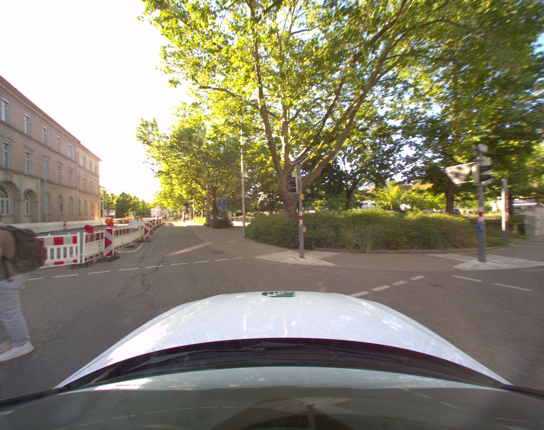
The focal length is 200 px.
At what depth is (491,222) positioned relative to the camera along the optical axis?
1124 cm

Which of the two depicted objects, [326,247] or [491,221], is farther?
[491,221]

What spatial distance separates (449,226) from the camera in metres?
8.07

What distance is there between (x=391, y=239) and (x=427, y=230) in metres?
1.33

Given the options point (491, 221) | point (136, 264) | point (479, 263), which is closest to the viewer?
point (479, 263)

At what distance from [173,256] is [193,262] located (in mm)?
1652

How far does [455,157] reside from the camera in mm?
9136

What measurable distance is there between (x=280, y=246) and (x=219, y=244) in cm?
371

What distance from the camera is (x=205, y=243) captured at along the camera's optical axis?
1181 centimetres

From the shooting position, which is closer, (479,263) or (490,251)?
(479,263)

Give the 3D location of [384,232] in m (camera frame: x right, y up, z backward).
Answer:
(4.39, -0.73, -8.19)

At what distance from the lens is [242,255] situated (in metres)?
8.21

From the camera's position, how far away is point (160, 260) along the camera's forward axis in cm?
756

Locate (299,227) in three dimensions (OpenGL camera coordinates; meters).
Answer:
(1.08, -0.60, -9.12)

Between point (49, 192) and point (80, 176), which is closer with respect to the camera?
point (49, 192)

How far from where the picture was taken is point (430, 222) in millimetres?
7726

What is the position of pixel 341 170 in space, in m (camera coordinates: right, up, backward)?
(7.66, 4.99, -23.87)

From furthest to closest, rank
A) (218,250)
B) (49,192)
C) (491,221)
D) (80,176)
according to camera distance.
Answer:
(80,176)
(49,192)
(491,221)
(218,250)

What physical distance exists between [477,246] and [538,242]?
3.85 m

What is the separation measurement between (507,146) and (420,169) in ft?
15.1

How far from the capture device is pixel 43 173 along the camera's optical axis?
24.0m

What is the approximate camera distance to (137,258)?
308 inches

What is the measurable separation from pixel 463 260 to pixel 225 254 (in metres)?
8.27
